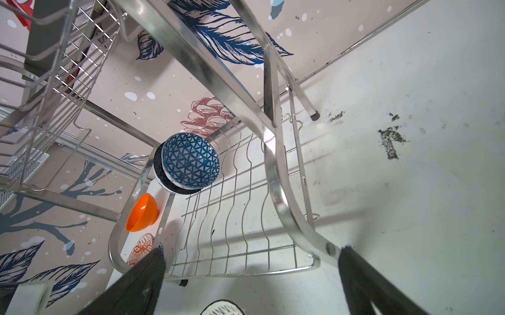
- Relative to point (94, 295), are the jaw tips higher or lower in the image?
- Higher
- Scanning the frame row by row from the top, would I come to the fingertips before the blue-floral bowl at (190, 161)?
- No
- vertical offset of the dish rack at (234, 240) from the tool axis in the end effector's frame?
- Down by 18 centimetres
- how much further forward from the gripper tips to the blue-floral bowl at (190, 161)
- 29 centimetres
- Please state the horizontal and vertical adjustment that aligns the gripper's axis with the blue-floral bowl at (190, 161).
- Left by 13 centimetres, down by 10 centimetres
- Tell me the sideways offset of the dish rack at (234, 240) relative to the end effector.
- Left by 3 centimetres
